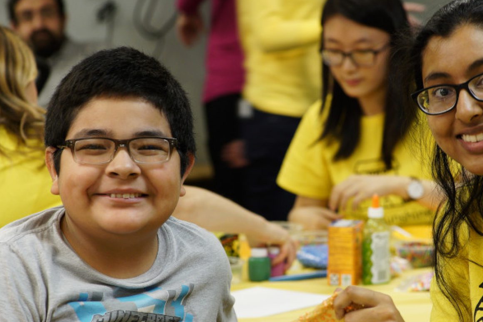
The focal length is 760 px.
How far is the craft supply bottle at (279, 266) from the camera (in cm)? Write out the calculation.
Endpoints: (275, 246), (278, 276)
Physical span ~ 10.7 cm
Apparent span = sqrt((278 - 275)**2 + (276 - 246)**2) = 30 px
Distance = focal length * physical span / apparent span = 760 * 10.7 / 30 = 271.1 cm
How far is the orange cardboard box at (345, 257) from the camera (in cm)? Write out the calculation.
Endpoints: (345, 219), (343, 287)
Physical span ~ 21.9 cm
Apparent span = sqrt((345 - 343)**2 + (287 - 219)**2) = 68 px
Distance = focal length * physical span / apparent span = 760 * 21.9 / 68 = 244.8 cm
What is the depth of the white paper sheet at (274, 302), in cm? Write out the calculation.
Endpoints: (234, 309), (328, 296)
Physical span ~ 28.8 cm
Apparent span = sqrt((328 - 234)**2 + (309 - 296)**2) = 95 px
Distance = focal length * physical span / apparent span = 760 * 28.8 / 95 = 230.4 cm
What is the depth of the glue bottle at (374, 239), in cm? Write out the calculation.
Endpoints: (376, 195), (376, 284)
Physical span ~ 28.5 cm
Apparent span = 284 - 195 = 89 px
Distance = focal length * physical span / apparent span = 760 * 28.5 / 89 = 243.4 cm
